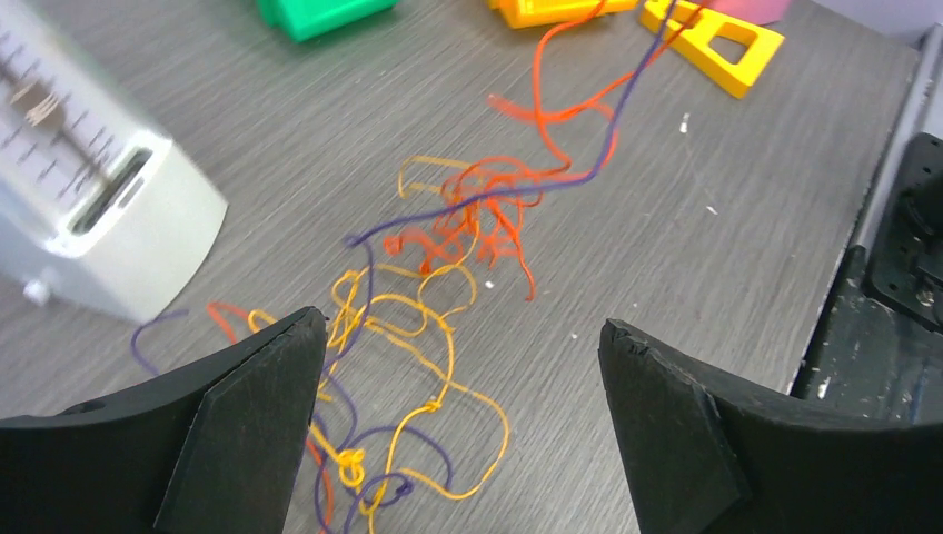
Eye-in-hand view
fingertip-to-white metronome distance: 19.8 cm
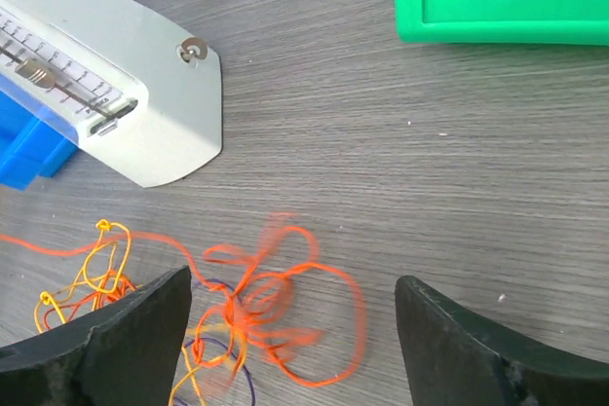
fingertip-to-white metronome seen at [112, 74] distance: 20.2 cm
